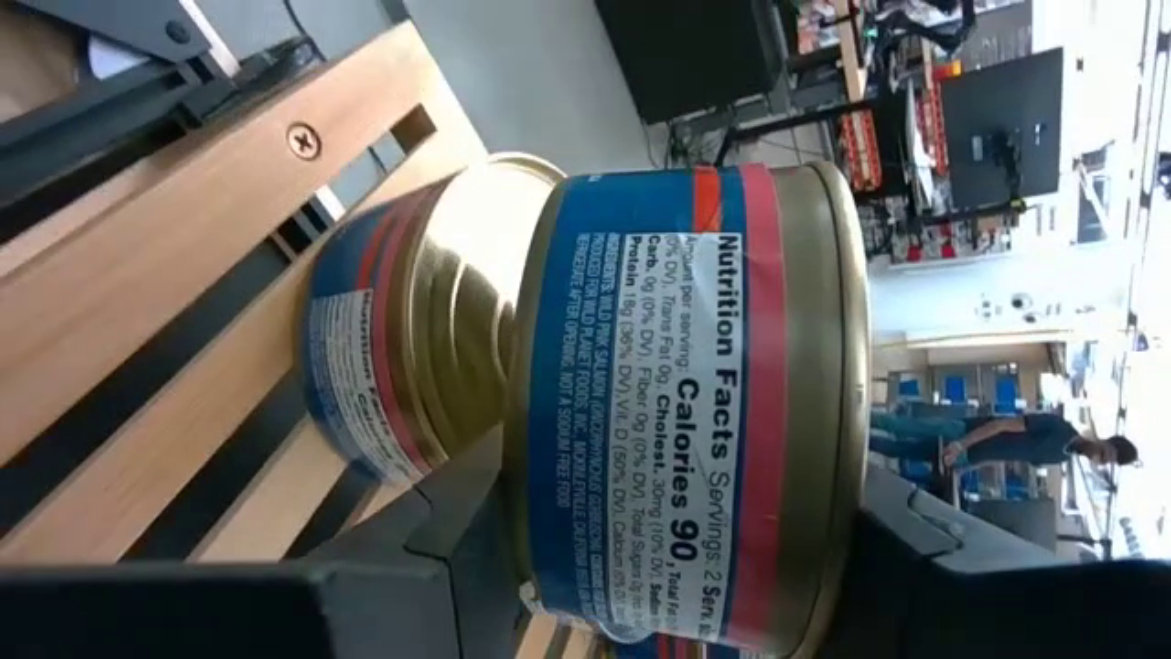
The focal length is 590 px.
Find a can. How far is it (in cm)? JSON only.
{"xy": [685, 418], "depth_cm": 7.6}
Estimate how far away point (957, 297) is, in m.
5.570
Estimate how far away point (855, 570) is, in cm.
6.9
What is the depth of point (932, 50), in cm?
258.8
